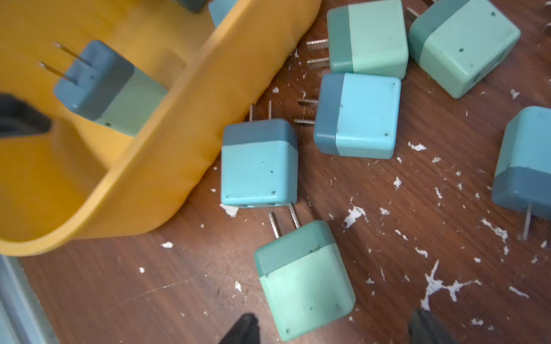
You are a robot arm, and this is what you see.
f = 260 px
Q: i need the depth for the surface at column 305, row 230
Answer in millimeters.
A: 142 mm.
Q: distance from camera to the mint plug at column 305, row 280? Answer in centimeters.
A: 13.6 cm.
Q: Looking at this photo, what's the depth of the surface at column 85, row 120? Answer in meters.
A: 0.258 m.
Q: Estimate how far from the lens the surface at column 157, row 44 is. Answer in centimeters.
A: 25.5 cm.
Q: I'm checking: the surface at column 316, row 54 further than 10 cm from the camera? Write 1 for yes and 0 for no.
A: 1
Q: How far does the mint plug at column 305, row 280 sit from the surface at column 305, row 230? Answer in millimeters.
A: 24 mm.
